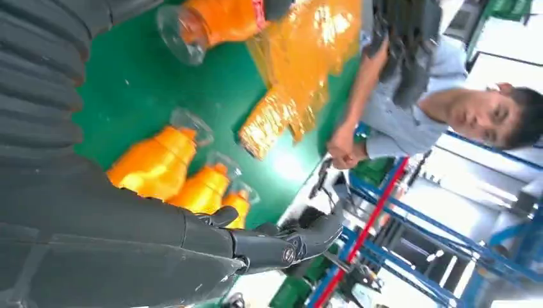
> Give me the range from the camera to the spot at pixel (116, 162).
around 33.1 cm
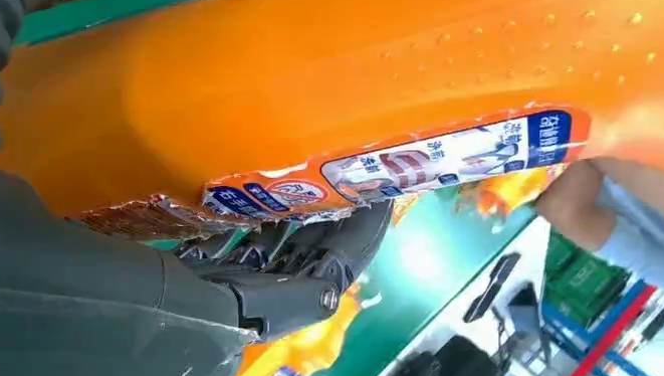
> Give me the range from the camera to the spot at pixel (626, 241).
around 76.9 cm
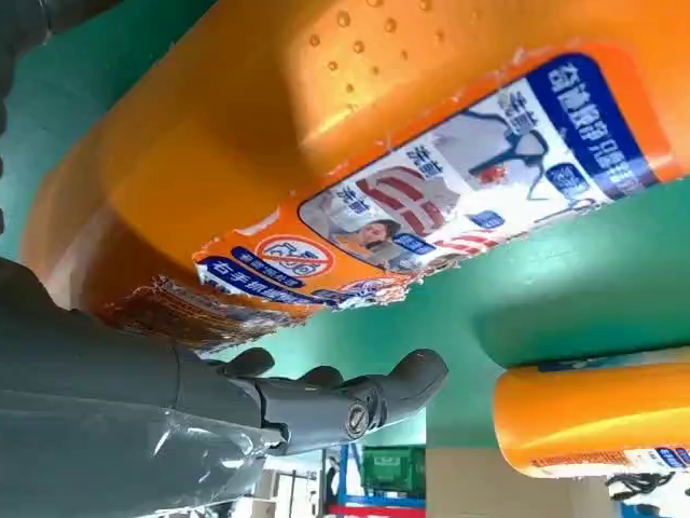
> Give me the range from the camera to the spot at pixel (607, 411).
around 28.3 cm
